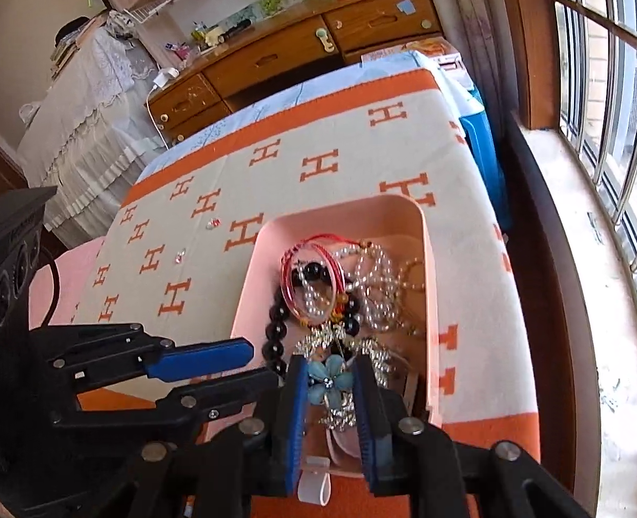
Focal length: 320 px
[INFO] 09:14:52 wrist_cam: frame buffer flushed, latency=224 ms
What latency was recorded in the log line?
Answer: The recorded latency was 224 ms.
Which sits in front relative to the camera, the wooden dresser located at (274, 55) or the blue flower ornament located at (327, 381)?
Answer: blue flower ornament
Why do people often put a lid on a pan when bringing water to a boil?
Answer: A lid traps heat and steam, so the water boils faster.
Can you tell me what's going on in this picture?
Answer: A gripper with black and blue jaws is held over a container of necklaces, bangles and other jewelry on a cloth-covered table beside a barred window.
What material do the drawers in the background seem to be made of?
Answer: The drawers seem to be made of brown wood.
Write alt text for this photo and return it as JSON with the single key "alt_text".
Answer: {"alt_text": "Black and blue robotic gripper jaws over a container of beaded jewelry on a patterned tablecloth"}
